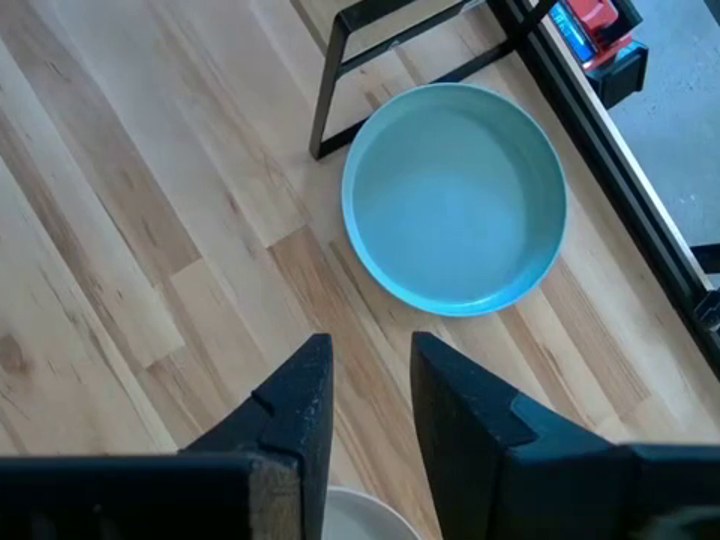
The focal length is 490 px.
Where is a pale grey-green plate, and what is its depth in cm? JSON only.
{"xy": [455, 197], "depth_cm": 40.2}
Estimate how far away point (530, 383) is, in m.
0.400
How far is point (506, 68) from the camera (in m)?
0.420
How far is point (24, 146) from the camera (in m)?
0.362
